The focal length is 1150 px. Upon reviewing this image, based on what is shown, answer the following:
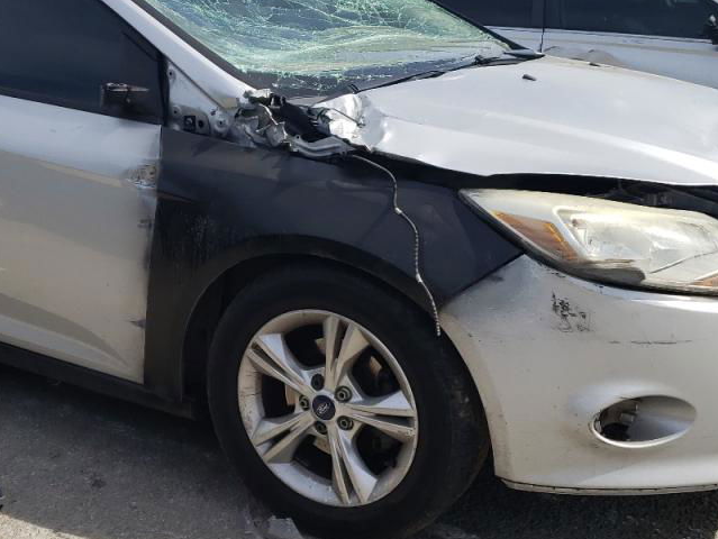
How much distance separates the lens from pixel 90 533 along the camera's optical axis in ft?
10.4

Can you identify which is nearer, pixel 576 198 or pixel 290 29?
pixel 576 198

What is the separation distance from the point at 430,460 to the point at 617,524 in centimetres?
71

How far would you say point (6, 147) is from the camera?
341cm

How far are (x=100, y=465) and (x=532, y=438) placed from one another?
1434 mm

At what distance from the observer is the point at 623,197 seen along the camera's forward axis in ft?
9.70

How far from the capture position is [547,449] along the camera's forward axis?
113 inches

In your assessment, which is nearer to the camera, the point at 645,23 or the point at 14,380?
the point at 14,380

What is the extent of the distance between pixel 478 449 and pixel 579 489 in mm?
258

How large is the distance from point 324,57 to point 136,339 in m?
1.04

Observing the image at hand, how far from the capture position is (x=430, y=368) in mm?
2852

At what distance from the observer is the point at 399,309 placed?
2.87 metres

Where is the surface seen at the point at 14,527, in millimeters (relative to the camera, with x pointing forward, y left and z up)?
(3179, 970, -728)

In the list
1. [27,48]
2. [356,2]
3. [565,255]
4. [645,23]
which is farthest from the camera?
[645,23]

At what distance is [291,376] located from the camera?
10.0ft

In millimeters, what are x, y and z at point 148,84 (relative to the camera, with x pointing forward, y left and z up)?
(3245, 600, 530)

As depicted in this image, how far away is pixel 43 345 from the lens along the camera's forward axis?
11.5 ft

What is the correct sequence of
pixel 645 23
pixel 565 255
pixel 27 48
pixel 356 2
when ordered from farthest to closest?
1. pixel 645 23
2. pixel 356 2
3. pixel 27 48
4. pixel 565 255

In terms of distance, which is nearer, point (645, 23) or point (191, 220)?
point (191, 220)

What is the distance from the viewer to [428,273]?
9.23ft

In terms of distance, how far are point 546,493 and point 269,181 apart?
108cm

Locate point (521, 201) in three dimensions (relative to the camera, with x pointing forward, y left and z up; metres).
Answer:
(2.84, -0.39, 0.16)

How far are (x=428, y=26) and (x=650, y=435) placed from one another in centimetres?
191
